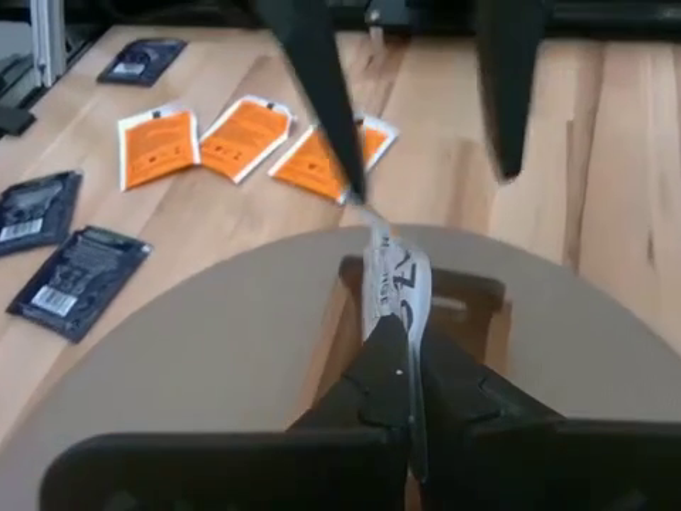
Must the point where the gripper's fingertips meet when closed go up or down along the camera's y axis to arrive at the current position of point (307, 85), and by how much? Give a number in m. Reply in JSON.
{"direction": "up", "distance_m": 0.058}

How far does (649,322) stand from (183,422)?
24.8 centimetres

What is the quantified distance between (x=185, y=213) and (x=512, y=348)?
234 mm

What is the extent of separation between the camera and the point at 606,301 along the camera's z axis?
237mm

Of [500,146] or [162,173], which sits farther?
[162,173]

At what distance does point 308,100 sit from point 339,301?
11.5 centimetres

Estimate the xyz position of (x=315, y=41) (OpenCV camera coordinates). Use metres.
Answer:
(-0.005, -0.048, 0.104)

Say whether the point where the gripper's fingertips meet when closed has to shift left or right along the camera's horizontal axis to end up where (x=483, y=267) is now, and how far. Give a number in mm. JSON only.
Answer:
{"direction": "right", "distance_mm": 67}

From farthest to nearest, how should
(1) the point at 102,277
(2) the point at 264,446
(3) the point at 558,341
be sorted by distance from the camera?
1. (1) the point at 102,277
2. (3) the point at 558,341
3. (2) the point at 264,446

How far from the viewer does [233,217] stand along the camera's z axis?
0.320m

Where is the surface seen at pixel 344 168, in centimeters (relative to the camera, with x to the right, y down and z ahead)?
(0.1, -2.0, 10.6)

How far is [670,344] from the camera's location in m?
0.223

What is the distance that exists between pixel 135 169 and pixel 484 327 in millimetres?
294

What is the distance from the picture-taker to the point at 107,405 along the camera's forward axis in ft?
0.833

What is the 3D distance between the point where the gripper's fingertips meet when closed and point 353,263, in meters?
0.092

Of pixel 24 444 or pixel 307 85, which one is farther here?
pixel 24 444

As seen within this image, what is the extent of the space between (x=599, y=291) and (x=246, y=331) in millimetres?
196

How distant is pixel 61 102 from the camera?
441mm

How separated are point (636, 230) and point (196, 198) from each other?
29.0 centimetres

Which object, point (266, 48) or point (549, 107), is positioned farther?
point (266, 48)

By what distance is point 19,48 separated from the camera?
2.302 m

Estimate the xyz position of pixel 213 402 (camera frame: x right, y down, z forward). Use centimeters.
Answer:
(-6.7, 7.8, 24.5)

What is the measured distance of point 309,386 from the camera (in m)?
0.187

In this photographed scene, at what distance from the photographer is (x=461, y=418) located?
0.062 meters

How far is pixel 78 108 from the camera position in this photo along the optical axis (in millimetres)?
430

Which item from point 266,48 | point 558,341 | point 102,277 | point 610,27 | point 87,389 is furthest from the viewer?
point 266,48

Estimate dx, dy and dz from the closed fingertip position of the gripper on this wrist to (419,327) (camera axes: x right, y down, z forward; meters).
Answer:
(0.002, -0.004, -0.013)
